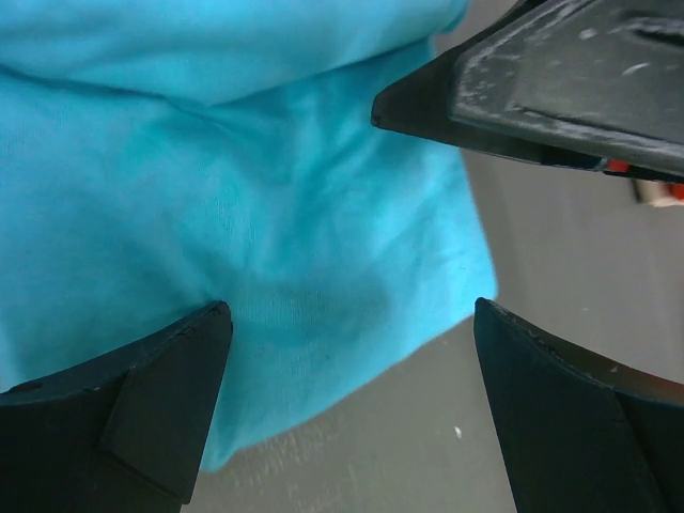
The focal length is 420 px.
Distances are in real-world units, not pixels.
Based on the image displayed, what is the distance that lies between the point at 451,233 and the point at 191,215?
0.124 m

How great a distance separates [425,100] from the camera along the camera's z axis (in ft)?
0.578

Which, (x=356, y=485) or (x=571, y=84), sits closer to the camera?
(x=571, y=84)

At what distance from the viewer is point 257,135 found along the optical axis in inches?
6.79

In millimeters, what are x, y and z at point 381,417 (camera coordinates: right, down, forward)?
(17, 81, 211)

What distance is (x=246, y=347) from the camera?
0.536ft

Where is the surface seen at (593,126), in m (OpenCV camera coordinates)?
(0.053, -0.028, 0.088)

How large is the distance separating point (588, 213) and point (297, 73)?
0.291 metres

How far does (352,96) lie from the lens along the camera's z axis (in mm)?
194

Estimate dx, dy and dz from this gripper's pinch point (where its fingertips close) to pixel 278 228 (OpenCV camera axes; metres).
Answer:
(-0.029, -0.031, 0.023)

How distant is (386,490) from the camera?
0.684 feet

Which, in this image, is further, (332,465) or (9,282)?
(332,465)

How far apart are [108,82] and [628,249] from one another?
43.0 cm

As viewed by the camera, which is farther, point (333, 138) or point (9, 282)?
point (333, 138)

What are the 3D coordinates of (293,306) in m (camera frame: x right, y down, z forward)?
(-0.022, 0.020, 0.170)

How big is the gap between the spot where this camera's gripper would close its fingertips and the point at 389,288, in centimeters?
4.2

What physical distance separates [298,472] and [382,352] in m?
0.065

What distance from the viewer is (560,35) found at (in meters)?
0.083

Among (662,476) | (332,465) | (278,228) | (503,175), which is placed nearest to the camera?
(662,476)

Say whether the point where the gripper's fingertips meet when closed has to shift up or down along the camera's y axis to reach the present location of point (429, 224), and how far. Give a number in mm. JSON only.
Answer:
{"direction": "up", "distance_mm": 35}

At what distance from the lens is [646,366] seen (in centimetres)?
38.3

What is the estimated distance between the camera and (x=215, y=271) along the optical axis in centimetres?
16.0

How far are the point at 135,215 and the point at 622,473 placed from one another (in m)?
0.153

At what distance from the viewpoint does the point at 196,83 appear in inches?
6.07

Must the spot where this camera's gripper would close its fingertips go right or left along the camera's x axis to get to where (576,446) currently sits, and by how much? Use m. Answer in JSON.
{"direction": "right", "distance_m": 0.043}

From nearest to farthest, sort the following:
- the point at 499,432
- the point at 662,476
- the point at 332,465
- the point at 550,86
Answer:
the point at 662,476 < the point at 550,86 < the point at 499,432 < the point at 332,465

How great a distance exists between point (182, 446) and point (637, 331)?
41.3 cm
